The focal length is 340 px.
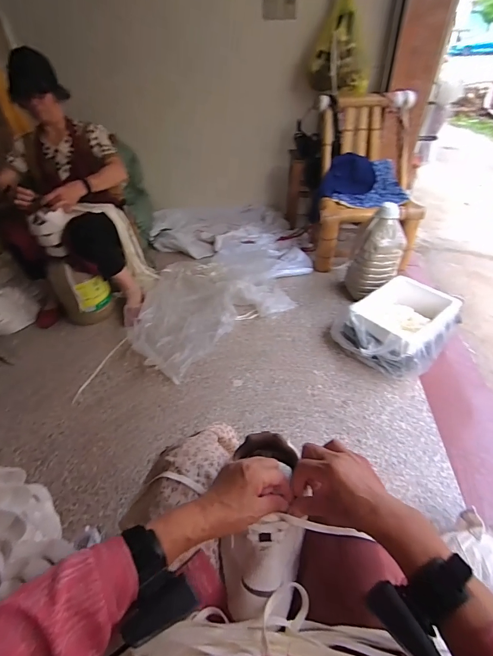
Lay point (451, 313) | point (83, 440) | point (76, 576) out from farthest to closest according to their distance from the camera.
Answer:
point (451, 313) > point (83, 440) > point (76, 576)

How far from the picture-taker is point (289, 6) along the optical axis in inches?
63.87

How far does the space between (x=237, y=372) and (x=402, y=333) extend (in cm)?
58.1

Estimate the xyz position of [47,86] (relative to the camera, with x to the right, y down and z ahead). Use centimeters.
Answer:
(-73.0, -88.7, 123.7)

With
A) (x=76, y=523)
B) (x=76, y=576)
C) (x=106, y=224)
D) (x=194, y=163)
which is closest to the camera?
(x=76, y=576)

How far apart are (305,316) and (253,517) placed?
3.458 feet

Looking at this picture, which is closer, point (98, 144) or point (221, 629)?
point (221, 629)

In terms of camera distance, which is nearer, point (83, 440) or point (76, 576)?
point (76, 576)

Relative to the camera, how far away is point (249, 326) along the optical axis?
1.345 metres

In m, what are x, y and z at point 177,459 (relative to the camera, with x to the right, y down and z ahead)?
(-0.098, 0.188, 0.477)

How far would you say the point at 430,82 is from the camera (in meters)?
1.770

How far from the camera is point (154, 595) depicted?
0.318 m

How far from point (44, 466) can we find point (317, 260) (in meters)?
1.377

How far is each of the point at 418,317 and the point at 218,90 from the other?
5.566ft

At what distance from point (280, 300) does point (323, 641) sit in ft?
3.898

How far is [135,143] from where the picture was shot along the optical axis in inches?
81.58

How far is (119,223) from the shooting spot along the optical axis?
137.1 cm

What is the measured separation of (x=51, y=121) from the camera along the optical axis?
1282 millimetres

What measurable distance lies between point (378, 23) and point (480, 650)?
215.0 centimetres

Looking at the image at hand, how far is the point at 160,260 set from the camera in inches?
68.25

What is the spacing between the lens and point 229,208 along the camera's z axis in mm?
2212

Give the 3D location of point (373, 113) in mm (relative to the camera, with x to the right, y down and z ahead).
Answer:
(605, -1022, 1597)

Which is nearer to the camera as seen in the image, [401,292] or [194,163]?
[401,292]
